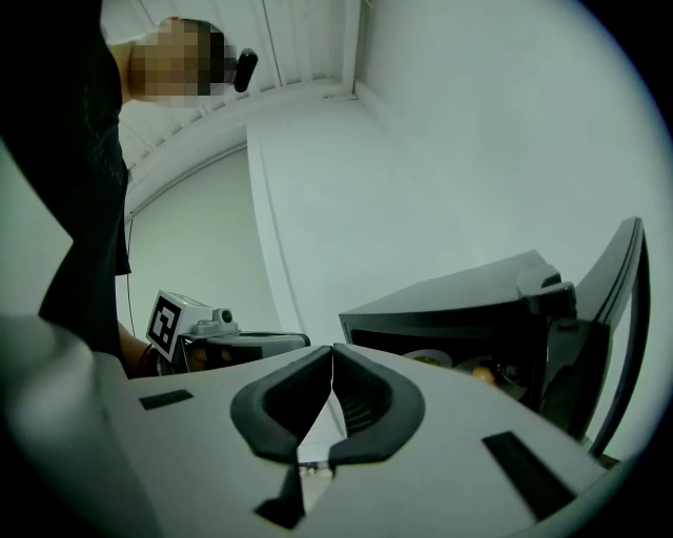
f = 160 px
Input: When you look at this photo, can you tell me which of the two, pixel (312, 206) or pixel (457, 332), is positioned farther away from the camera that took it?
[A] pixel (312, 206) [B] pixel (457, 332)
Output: [A] pixel (312, 206)
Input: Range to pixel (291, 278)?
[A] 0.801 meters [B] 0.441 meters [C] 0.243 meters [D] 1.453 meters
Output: [A] 0.801 meters
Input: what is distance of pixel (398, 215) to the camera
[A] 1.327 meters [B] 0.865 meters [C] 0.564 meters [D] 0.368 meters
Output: [B] 0.865 meters
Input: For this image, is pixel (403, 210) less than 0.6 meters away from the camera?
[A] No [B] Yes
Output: [A] No
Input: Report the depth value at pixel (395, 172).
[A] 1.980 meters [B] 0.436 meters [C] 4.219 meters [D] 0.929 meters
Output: [D] 0.929 meters
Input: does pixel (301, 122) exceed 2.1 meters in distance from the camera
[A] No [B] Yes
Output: [A] No
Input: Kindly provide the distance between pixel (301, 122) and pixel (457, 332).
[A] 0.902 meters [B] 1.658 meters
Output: [B] 1.658 meters
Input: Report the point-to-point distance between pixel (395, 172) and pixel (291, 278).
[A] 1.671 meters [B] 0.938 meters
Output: [B] 0.938 meters
